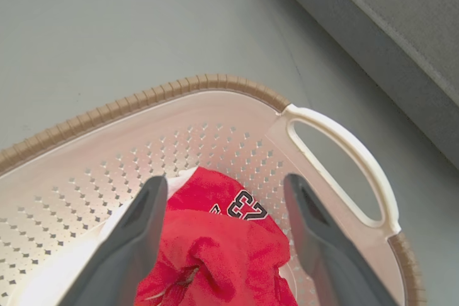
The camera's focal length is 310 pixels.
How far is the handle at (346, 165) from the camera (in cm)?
20.5
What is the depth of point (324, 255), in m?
0.066
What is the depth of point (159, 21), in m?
0.467
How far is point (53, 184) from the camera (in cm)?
21.9
